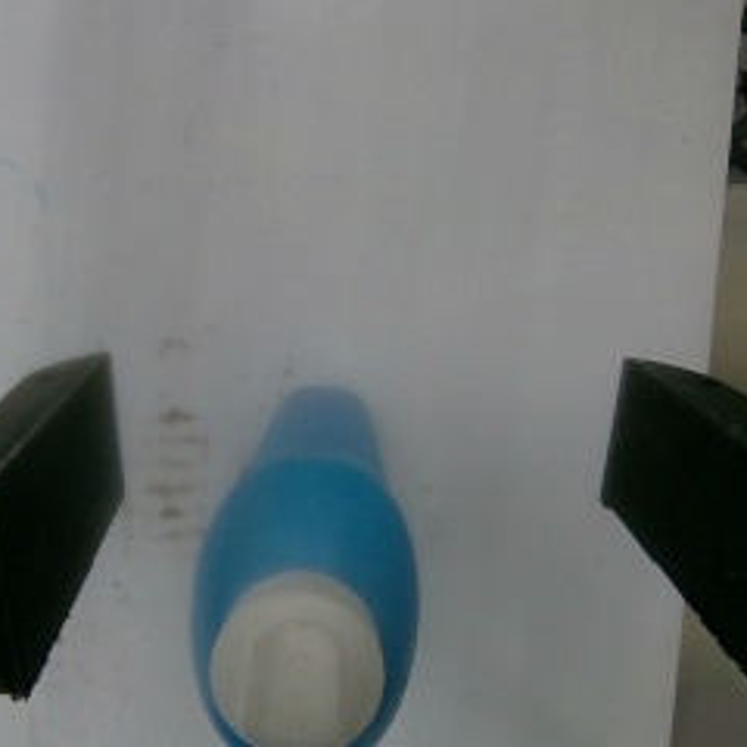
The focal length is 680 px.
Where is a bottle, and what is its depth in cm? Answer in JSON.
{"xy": [309, 561], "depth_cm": 13.4}
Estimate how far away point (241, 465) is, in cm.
31.3
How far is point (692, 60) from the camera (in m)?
0.287
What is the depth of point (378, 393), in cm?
30.6
